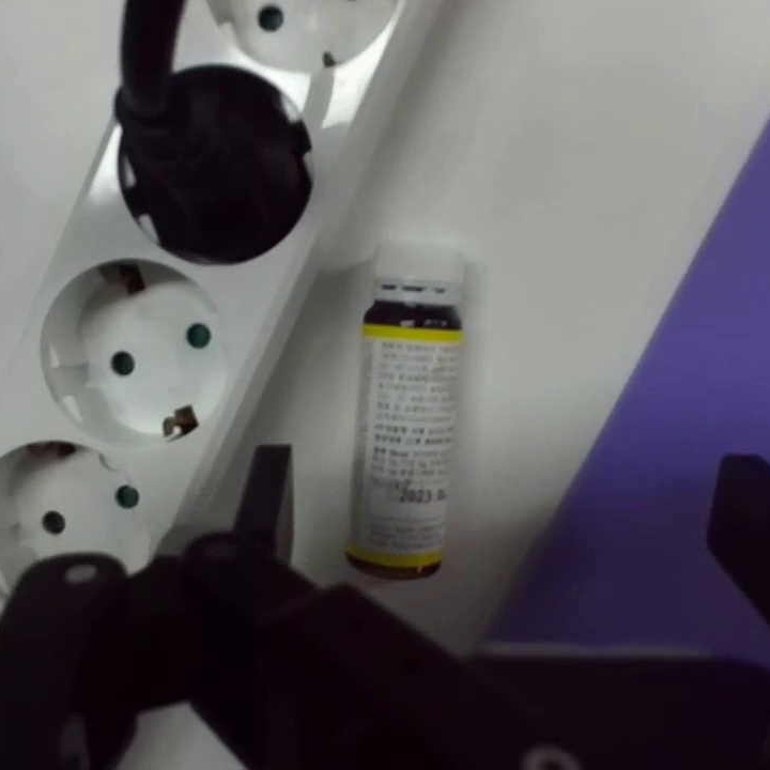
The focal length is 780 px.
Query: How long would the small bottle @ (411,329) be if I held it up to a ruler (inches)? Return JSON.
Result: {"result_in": 3.1}
